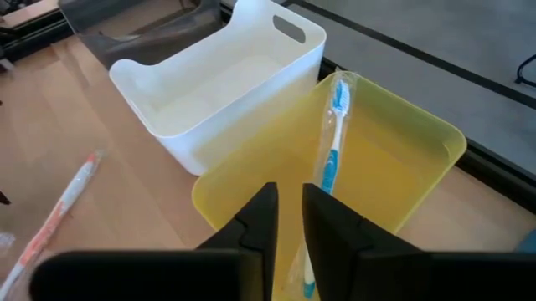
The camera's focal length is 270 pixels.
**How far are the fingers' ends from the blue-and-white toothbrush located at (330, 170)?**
128 millimetres.

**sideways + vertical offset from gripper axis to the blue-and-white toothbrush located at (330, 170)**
43 millimetres right, 42 millimetres down.

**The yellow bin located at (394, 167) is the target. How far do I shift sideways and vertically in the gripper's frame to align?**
114 millimetres right, 55 millimetres down.

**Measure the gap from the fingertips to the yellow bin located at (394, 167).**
195 millimetres.

